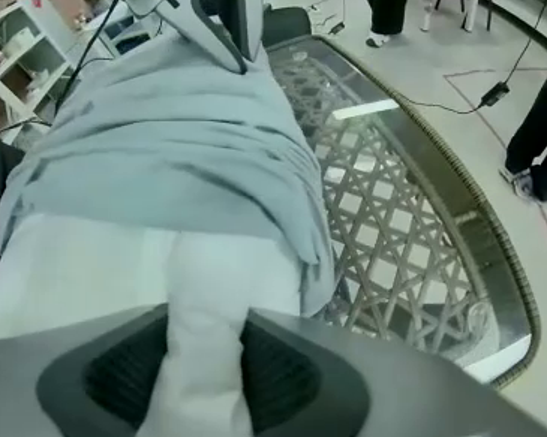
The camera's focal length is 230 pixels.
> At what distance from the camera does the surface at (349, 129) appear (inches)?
Approximately 12.3 inches.
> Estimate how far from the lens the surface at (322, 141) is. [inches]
Approximately 12.3 inches.
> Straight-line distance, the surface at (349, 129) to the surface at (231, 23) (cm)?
Approximately 21.1 centimetres.
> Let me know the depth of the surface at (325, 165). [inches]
Approximately 11.6 inches.
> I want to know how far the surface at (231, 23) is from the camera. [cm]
Approximately 17.2 centimetres.
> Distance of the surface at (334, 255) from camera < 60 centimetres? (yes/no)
Yes.
